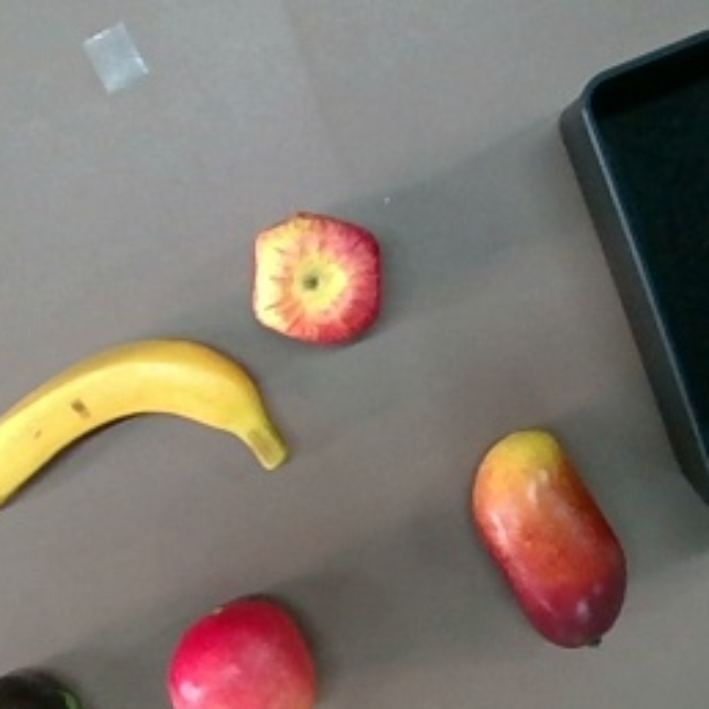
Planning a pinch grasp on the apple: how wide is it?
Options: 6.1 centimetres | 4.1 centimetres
6.1 centimetres
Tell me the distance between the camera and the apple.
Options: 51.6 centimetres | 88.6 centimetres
51.6 centimetres
